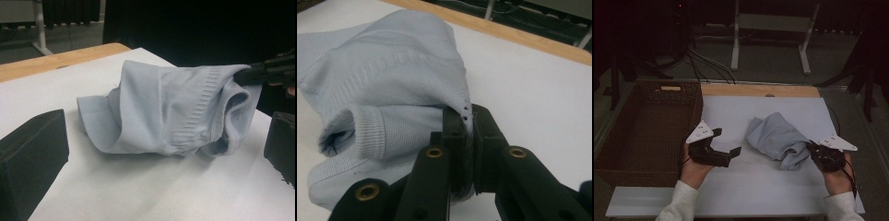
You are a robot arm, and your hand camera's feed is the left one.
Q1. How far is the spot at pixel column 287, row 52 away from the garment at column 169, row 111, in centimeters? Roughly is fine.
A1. roughly 20cm

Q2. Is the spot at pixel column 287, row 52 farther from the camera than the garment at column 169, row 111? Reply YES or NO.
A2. YES

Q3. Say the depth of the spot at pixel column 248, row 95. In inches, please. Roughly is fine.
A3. roughly 10in

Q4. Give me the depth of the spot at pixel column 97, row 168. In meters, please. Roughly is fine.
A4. roughly 0.27m

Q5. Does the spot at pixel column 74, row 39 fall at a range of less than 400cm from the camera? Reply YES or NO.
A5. YES

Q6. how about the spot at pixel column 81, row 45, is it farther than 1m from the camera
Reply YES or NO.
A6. YES

